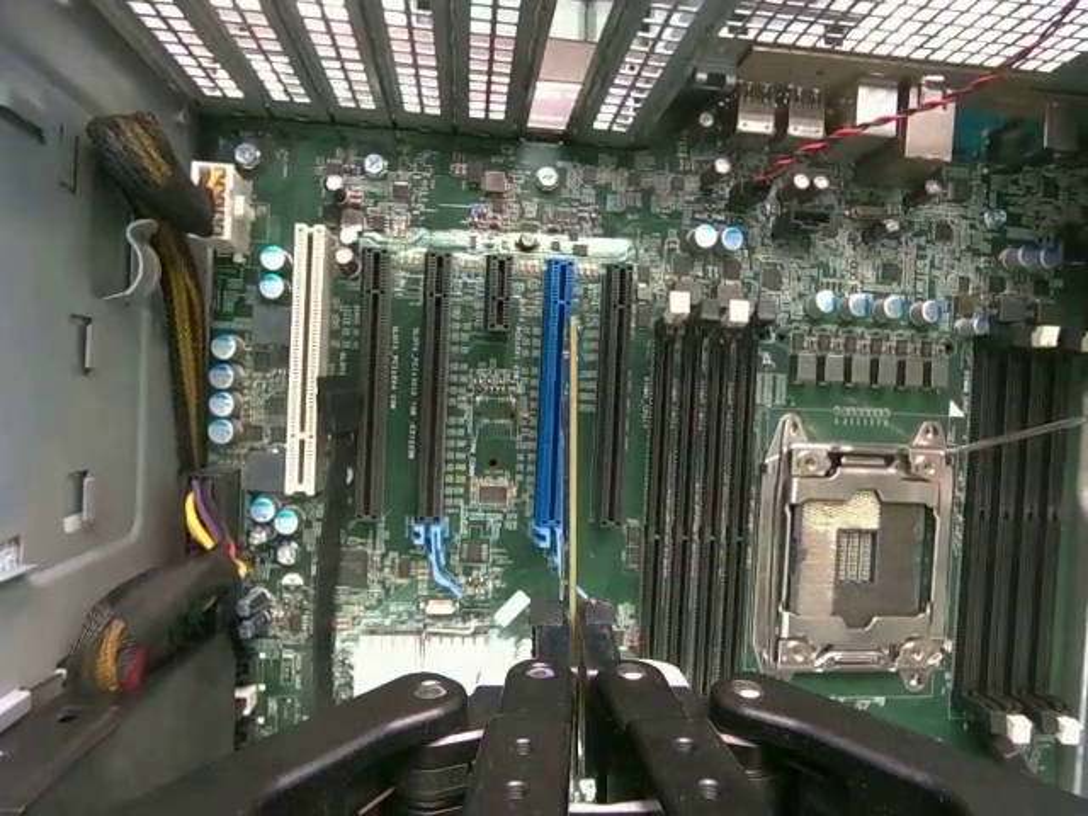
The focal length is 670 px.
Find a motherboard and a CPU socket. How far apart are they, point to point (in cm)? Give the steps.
Motherboard: pixel (670, 390), depth ~ 23.6 cm
CPU socket: pixel (855, 517), depth ~ 24.6 cm
Difference in the image plane ~ 8.5 cm
Depth difference = 24.6 - 23.6 = 1.0 cm
Total distance = sqrt(difference in the image plane**2 + depth difference**2) = sqrt(8.5**2 + 1.0**2) = 8.6 cm
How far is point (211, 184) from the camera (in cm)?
19.8
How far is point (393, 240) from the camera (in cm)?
22.9
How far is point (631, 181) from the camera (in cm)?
23.6
